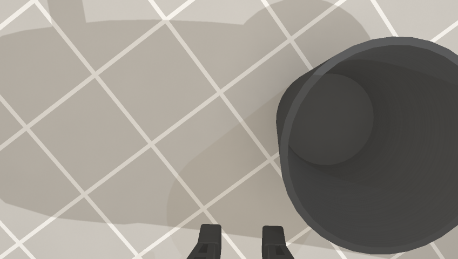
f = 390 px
Question: What's the spacing between the jaw tips and the cup @ (374, 145) in millimetres? Format: JSON
Answer: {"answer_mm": 99}

Question: Give the straight-line distance between the spot at (28, 32) and the tool tip. Use millimetres. Format: JSON
Answer: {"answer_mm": 159}

Question: Along the line the hand is pointing, how far ahead of the fingertips does the spot at (430, 155) lie in millimetres? Format: JSON
Answer: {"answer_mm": 21}

Question: What side-to-side motion aligns the claw with the spot at (430, 155) in millimetres? Format: JSON Positive means left.
Answer: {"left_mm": -87}

Question: What movement along the gripper's own three axes takes its tips to the spot at (375, 195) in millimetres? Format: JSON Use signs: + is left and down and forward.
Answer: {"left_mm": -65, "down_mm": -11, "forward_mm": 24}

Question: Point the gripper at the spot at (430, 155): going by the camera picture, up or down? Format: JSON
Answer: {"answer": "up"}

